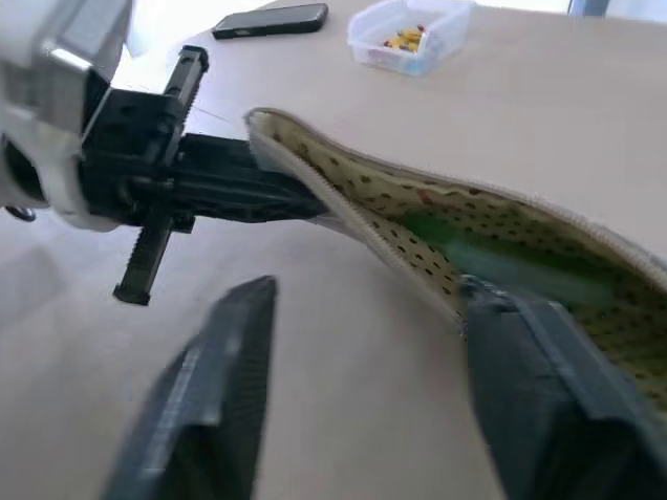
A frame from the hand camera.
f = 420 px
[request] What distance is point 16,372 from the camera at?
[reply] It's roughly 9.3 inches from the lens.
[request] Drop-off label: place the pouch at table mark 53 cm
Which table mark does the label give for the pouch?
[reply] 53 cm
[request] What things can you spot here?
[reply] Robot grippers, open pouch, green object, plastic tub, dark rectangular device, table
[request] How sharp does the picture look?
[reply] It's rather soft, with the gripper fingers in the foreground noticeably blurred.
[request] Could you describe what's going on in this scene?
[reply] A robot gripper is holding one end of an open zippered pouch with a dotted lining over a pale tabletop. A green object sits inside the pouch, and the dark fingers of another gripper show in the foreground. Further back are a dark, flat rectangular device and a clear plastic tub with small yellow and red pieces.
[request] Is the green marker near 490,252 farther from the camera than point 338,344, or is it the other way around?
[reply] Point 338,344 is the farther one.
